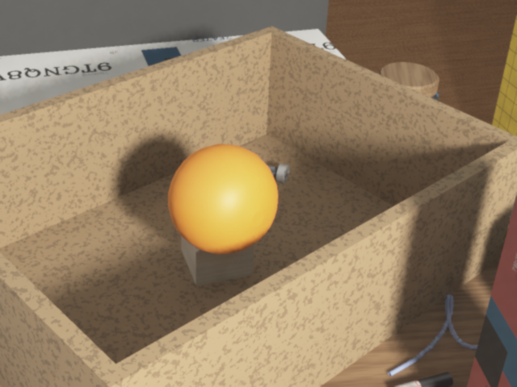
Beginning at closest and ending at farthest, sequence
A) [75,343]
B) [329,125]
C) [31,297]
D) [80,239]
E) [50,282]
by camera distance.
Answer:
[75,343]
[31,297]
[50,282]
[80,239]
[329,125]

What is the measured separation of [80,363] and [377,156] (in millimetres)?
409

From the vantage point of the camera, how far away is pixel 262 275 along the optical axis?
687mm

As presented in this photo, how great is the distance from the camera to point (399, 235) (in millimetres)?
572

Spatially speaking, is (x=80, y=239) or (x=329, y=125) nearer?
(x=80, y=239)

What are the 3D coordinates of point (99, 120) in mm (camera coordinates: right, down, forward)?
(-139, -64, 718)

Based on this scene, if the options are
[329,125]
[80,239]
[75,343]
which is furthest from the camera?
[329,125]

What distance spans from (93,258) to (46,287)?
0.050m

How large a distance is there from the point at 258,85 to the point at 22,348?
1.371 ft

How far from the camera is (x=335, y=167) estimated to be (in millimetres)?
822

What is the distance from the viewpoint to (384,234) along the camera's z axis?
1.827 feet

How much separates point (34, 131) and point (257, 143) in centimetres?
26.7

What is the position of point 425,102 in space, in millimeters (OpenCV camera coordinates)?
(144, -78, 706)

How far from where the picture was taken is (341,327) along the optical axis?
0.573 metres

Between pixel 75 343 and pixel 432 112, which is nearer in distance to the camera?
pixel 75 343

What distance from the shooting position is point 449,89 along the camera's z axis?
10.019ft

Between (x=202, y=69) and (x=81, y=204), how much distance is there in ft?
0.558

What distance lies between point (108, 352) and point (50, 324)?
0.151 m

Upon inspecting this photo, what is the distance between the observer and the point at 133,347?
61.1cm

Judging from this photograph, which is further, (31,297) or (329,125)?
(329,125)

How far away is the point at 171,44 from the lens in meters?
1.080

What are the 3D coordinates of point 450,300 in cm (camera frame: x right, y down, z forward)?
(15.7, 8.8, 67.0)

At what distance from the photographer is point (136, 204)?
2.515 feet
